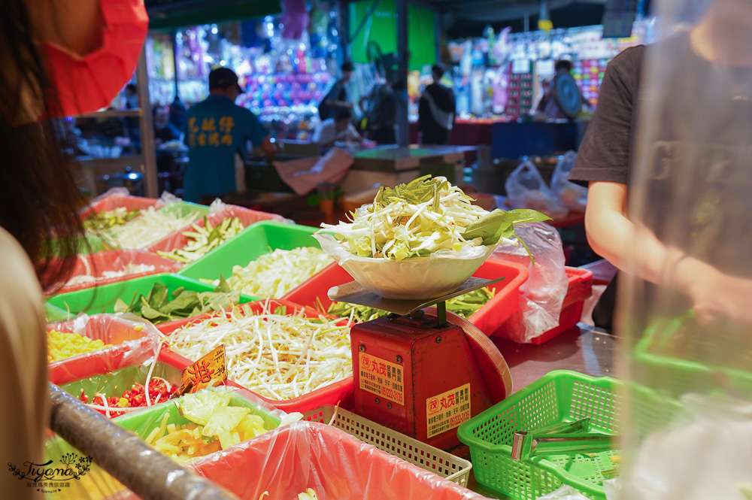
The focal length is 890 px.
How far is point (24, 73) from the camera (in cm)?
66.5
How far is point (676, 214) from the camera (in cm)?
55.8
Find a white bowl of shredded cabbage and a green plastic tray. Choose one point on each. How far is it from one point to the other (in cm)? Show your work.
White bowl of shredded cabbage: pixel (412, 240), depth ≈ 96.8 cm
Green plastic tray: pixel (122, 292), depth ≈ 157.3 cm
Gap across the image ≈ 49.4 cm
Depth gap = 157.3 − 96.8 = 60.5 cm
Straight-line distance = √(gap across the image² + depth gap²) = √(49.4² + 60.5²) = 78.1 cm
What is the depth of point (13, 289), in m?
0.562
